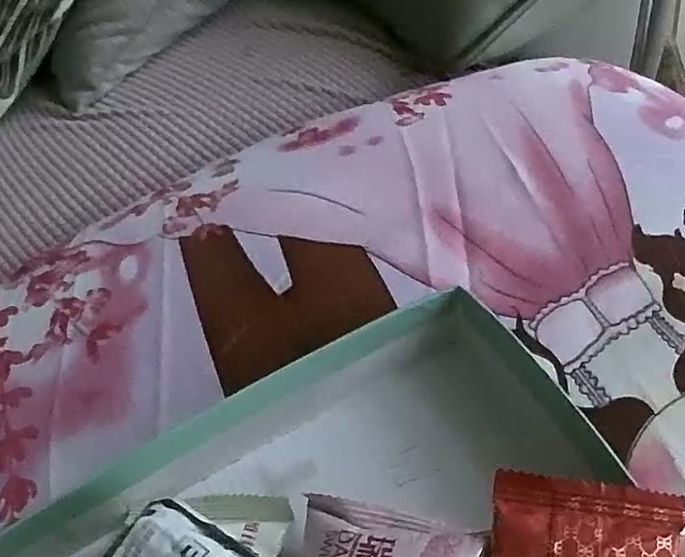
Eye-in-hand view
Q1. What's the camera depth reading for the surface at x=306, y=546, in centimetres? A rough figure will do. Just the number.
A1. 16

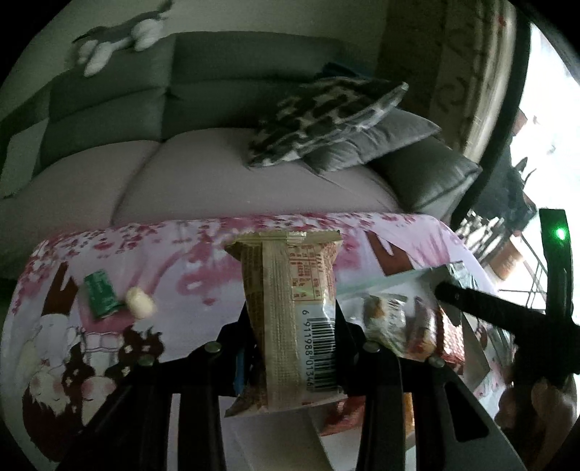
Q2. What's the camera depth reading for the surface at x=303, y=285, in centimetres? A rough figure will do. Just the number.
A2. 9

